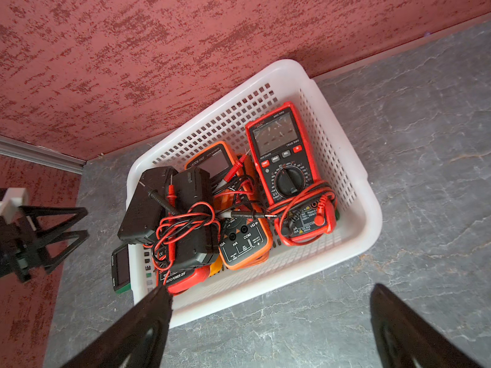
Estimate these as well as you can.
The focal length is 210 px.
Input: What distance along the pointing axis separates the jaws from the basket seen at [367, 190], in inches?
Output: 5.0 inches
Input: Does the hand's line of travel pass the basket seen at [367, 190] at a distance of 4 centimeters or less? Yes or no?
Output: no
